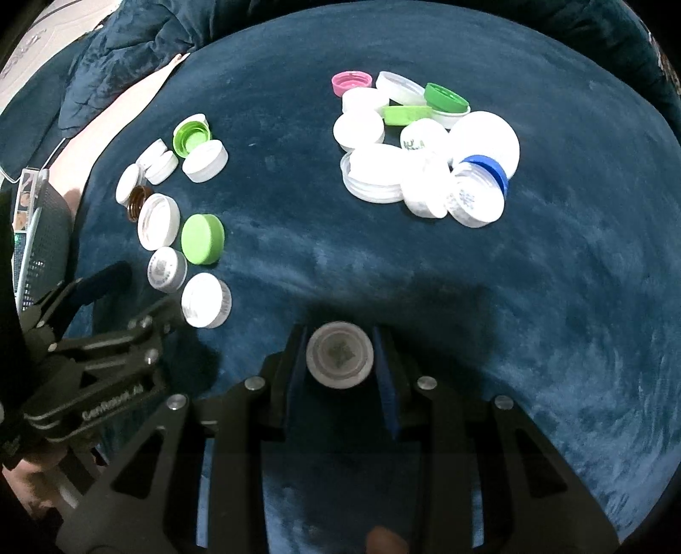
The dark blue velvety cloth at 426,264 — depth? 5 inches.
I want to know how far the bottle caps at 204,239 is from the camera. 6 inches.
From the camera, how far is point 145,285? 6 inches.
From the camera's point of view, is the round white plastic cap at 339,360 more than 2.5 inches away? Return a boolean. True
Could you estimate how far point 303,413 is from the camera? 5 inches.
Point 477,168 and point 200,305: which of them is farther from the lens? Point 200,305.
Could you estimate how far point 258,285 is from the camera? 5 inches.
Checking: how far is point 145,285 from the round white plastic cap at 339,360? 6 inches.
